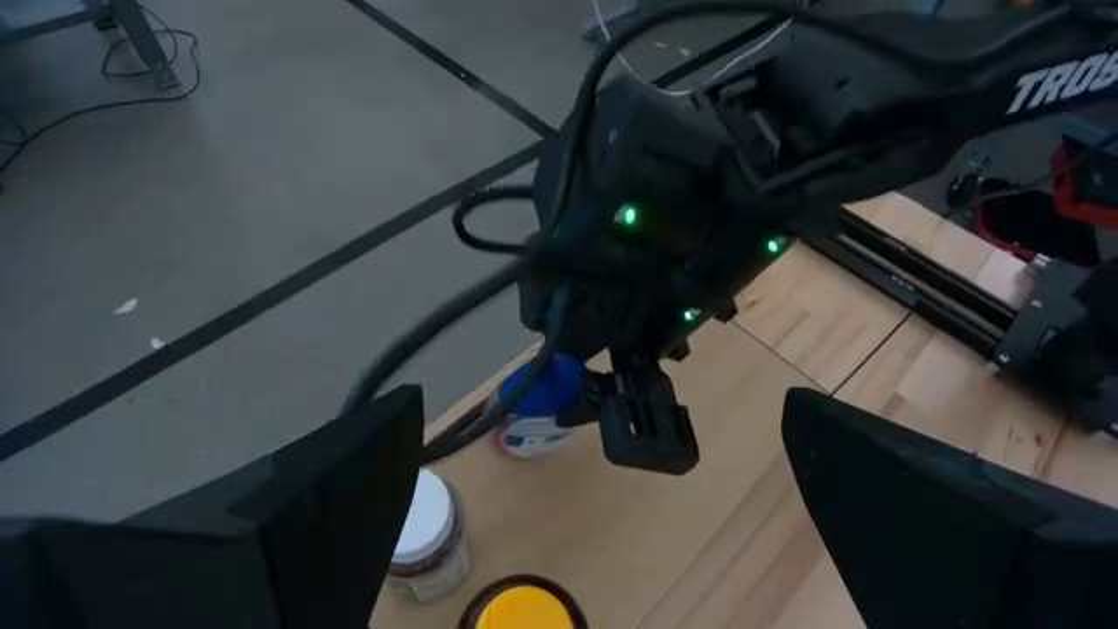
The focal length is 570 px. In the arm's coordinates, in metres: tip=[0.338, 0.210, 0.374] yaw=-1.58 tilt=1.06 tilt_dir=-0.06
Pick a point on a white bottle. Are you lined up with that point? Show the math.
White bottle: pixel (420, 535)
Going straight down, the gripper lands: below the picture
Error right in the picture ≈ -0.073 m
Error up in the picture ≈ 0.054 m
Picture right, in the arm's axes = (cos(yaw), sin(yaw)) = (cos(-1.58), sin(-1.58)) = (-0.009, -1.000)
Picture up, in the arm's axes = (-sin(yaw), cos(yaw)) = (1.000, -0.009)
Move = error right × picture right + error up × picture up = -0.073 × (-0.009, -1.000) + 0.054 × (1.000, -0.009) = (0.055, 0.073) m
Target = tip + move = (0.338, 0.210) + (0.055, 0.073) = (0.393, 0.283) m
Distance to move = √(0.055² + 0.073²) = 0.091 m
Lined up (within 0.02 m)? 0.091 ≥ 0.02, so no
